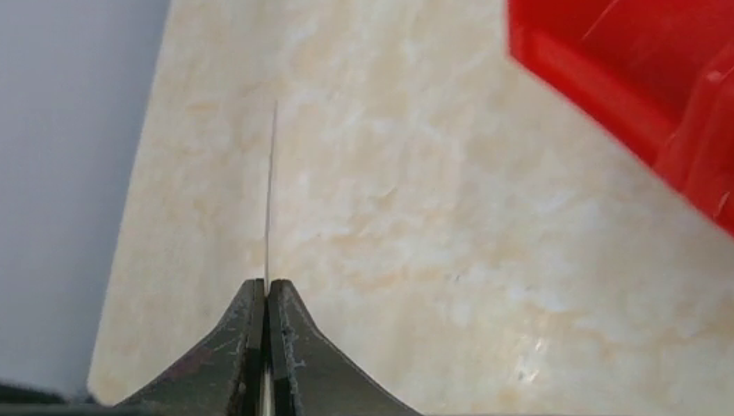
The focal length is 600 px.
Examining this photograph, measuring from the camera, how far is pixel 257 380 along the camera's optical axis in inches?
3.29

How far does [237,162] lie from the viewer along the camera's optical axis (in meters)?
0.576

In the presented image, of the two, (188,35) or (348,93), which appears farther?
(188,35)

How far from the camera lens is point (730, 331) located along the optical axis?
27.3 centimetres

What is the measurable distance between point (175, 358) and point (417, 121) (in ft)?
1.170

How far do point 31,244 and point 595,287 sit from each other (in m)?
0.690

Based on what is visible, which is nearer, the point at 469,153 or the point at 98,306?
the point at 469,153

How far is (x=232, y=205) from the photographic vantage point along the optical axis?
56.7 cm

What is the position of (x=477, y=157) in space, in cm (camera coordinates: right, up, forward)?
(6.6, 3.1, 38.0)

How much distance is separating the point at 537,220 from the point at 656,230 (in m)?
0.061

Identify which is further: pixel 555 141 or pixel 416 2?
pixel 416 2

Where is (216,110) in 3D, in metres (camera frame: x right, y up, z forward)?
(-0.161, 0.104, 0.625)

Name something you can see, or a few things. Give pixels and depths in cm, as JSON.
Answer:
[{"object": "thin card", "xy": [270, 189], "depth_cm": 53.0}]

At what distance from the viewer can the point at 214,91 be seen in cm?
63.7

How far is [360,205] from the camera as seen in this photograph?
1.456ft

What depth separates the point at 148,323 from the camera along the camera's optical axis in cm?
64.9

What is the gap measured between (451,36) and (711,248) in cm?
20.8

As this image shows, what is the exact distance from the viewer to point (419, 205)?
1.331 ft
